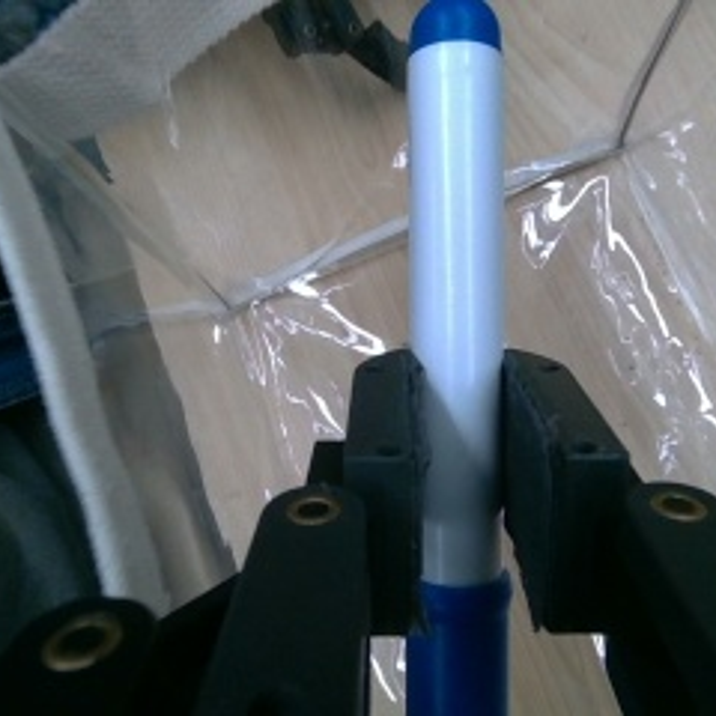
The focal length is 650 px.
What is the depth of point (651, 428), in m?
0.275
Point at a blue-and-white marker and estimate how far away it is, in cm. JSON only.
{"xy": [457, 654], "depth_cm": 9.9}
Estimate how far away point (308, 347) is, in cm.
29.5
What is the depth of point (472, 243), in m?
0.112
